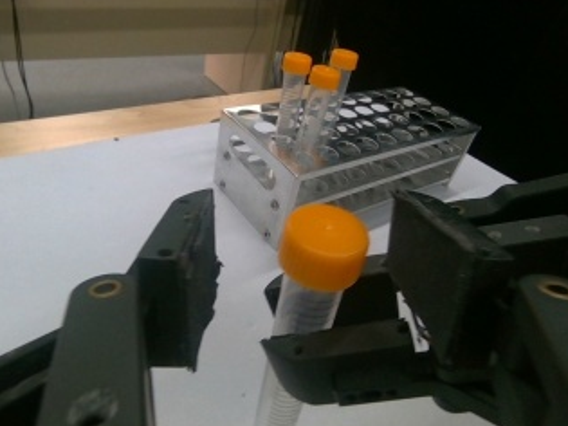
**Question:** Checking: how far is the cap at pixel column 323, row 246 from my camera right now? (Unit: mm)
**Answer:** 90 millimeters

**Question:** What's the straight distance from the spot at column 211, row 89 over to the cap at pixel column 323, row 246? (Unit: mm)
**Answer:** 2282 millimeters

**Question:** What is the depth value of the spot at column 145, row 64? (Unit: mm)
**Answer:** 2318 millimeters

**Question:** Between the spot at column 36, row 103 and the spot at column 211, row 89, how much farther out is the latter? (Unit: mm)
**Answer:** 495 millimeters

